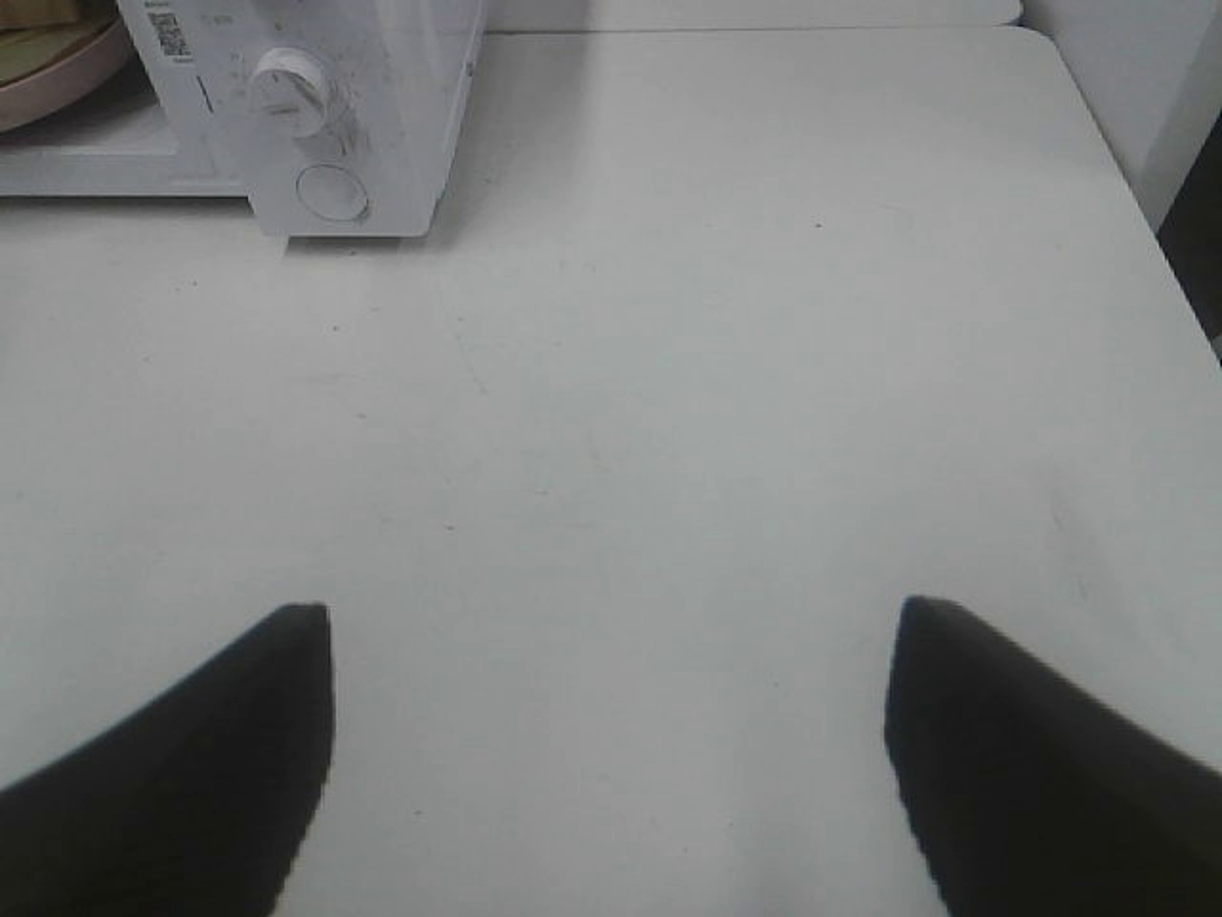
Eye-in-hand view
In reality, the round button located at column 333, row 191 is 35 mm wide.
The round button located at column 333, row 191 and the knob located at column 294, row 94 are 69 mm apart.
